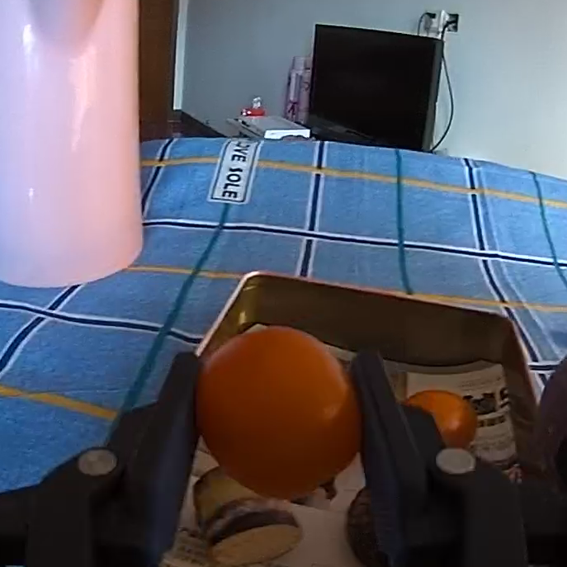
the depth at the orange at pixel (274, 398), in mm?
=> I'd estimate 97 mm.
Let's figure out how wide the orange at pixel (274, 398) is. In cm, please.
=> It's about 3.3 cm across.
